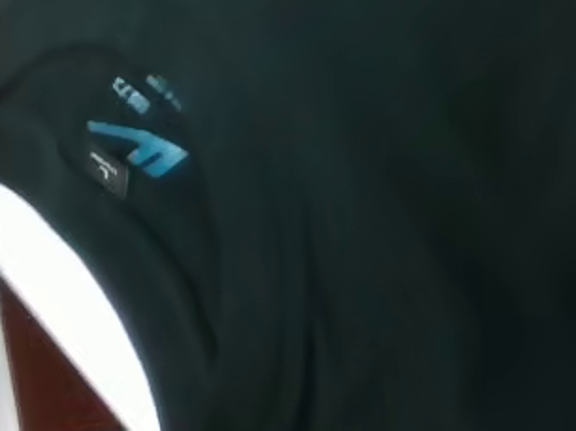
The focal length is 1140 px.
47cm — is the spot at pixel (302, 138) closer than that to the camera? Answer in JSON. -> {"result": true}
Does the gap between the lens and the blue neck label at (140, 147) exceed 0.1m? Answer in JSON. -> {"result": true}
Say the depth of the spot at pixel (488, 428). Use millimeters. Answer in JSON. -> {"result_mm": 256}
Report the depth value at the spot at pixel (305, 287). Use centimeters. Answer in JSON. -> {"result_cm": 28.6}
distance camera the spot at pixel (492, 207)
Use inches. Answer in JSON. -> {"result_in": 10.4}
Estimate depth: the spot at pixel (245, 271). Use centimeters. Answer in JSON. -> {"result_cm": 29.7}
